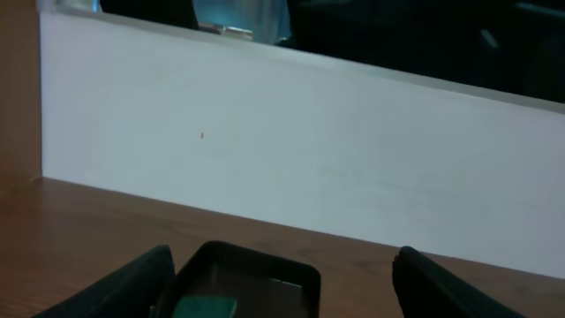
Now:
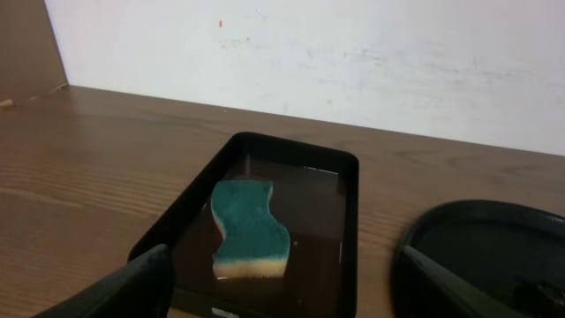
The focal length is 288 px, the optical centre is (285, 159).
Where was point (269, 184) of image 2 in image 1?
[233, 301]
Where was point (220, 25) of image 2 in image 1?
[201, 136]
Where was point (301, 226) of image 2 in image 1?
out of view
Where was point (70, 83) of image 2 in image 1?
[44, 175]
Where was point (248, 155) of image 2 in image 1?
[215, 264]
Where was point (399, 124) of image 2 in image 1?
[360, 233]
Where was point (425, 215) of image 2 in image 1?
out of view
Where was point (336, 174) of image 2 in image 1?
[300, 287]
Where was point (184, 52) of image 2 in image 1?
[164, 156]
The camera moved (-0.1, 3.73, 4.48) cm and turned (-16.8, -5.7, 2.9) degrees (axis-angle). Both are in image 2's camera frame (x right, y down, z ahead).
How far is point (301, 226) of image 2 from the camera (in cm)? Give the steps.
Match in image 1: out of view, so can't triangulate
Depth ≈ 33.7 cm
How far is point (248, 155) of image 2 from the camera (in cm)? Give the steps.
Match in image 1: (215, 264)
Lens distortion: small
Corrected for the turn = (215, 264) rotated by (16.8, 5.7, -2.9) degrees = (251, 177)
Disparity in y = 177 - 155 = 22 px
Pixels from centre = 177 - 159 = 18 px
Depth = (focal length × move down - pixels from centre × move ahead) / disparity = (288 × 3.73 - 18 × 4.48) / 22 = (1074.24 - 80.64) / 22 = 993.6 / 22 = 45.2 cm
